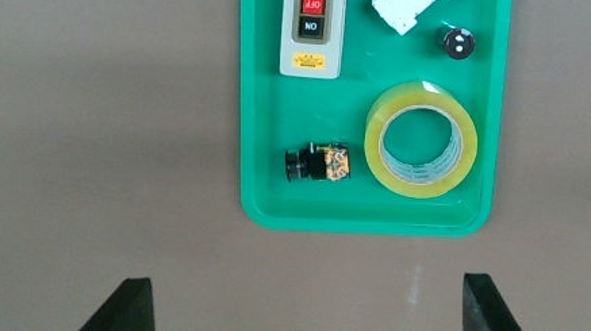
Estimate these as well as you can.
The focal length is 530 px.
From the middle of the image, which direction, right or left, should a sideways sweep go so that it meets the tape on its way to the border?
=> Right
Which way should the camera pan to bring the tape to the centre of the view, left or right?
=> Right
